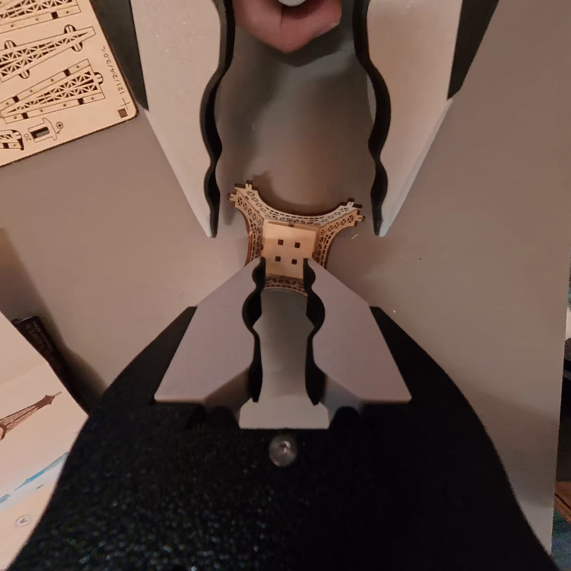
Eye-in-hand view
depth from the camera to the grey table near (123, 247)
162 mm
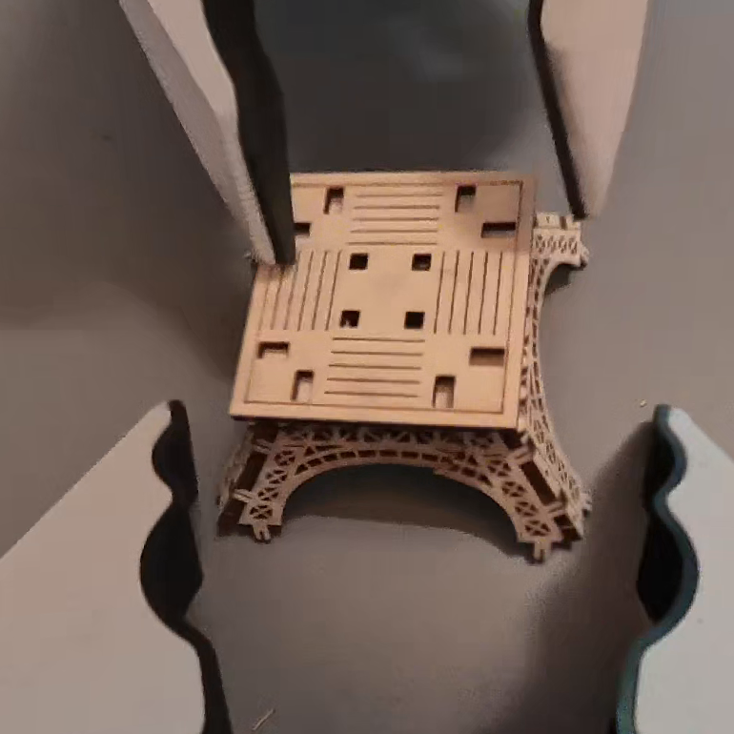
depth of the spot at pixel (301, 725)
136 mm
